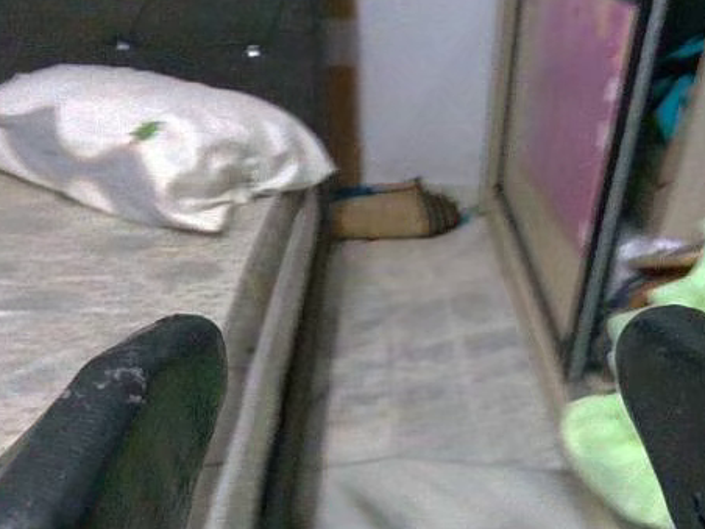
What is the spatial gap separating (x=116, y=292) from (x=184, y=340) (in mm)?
741

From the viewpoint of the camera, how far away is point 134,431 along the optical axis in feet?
0.220

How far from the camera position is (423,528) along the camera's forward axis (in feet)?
3.052

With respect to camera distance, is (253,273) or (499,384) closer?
(253,273)

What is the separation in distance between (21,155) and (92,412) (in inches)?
46.36

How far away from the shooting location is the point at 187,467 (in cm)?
8.8

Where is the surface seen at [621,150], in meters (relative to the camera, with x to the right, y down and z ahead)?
(0.395, -0.167, 0.928)

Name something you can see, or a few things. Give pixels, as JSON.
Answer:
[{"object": "brown slipper", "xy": [387, 213]}]

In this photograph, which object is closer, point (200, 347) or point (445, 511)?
point (200, 347)

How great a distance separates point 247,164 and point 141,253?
23.6 cm

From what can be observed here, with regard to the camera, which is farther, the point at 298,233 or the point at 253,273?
the point at 298,233

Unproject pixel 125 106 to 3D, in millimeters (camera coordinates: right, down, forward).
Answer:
(-343, -237, 993)

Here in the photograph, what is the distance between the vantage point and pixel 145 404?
0.070 m

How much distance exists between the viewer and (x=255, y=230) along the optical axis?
91.8 cm

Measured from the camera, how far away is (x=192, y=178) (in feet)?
3.066

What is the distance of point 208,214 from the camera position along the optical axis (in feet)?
3.086

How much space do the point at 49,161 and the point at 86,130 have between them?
11.1 cm

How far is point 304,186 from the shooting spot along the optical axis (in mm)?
1102
